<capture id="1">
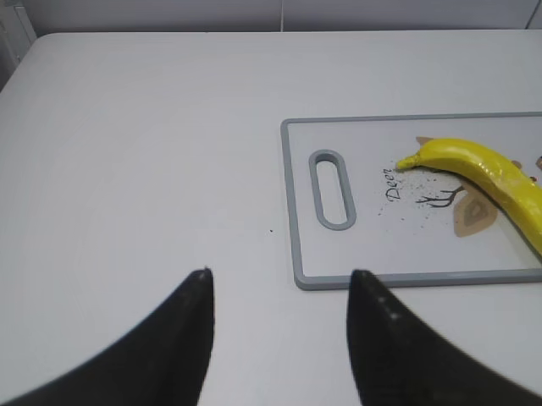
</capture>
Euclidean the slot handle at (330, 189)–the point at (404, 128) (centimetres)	13.7
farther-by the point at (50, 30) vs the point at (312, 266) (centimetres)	27.8
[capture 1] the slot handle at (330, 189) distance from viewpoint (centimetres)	44.8
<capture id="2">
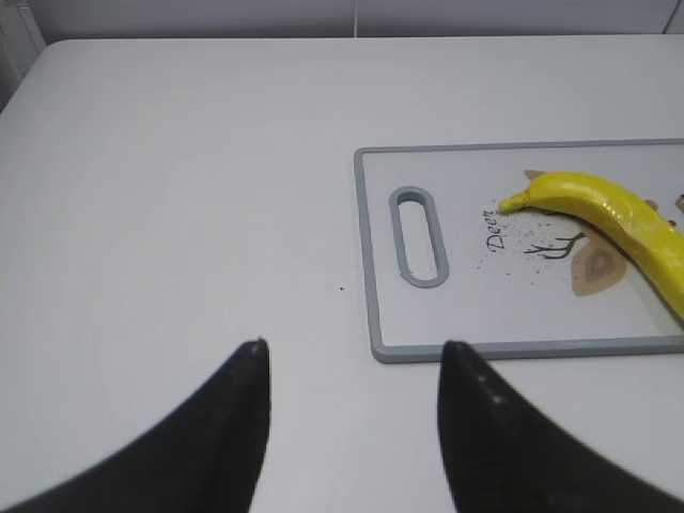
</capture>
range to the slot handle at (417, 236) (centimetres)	44.8
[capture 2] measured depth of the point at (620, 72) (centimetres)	60.5
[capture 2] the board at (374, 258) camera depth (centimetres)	43.3
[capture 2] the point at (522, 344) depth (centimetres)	38.0
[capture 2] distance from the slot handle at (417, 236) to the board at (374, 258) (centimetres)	4.4
